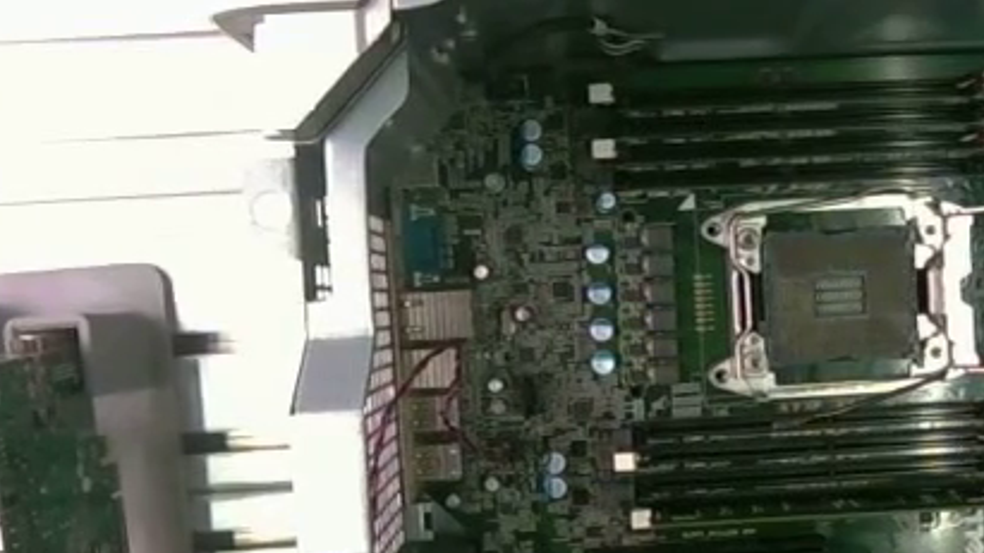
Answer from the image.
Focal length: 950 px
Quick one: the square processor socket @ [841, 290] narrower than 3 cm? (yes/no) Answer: no
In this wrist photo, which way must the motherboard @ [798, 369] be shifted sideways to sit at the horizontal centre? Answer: left
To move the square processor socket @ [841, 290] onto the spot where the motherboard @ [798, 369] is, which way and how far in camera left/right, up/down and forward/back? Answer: left: 1.6 cm, then down: 3.0 cm, then forward: 0.1 cm
